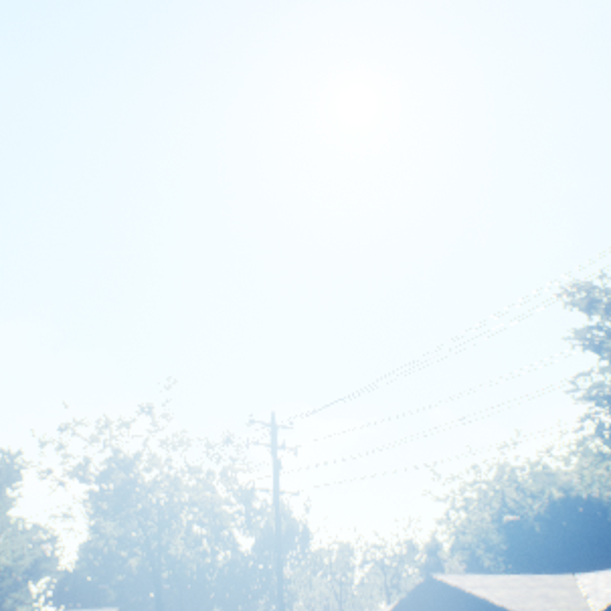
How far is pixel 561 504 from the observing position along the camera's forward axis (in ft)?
221

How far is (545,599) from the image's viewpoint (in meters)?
29.9

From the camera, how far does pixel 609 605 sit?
96.6 ft

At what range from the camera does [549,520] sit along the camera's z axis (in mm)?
62575

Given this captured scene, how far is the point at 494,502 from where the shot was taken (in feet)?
215
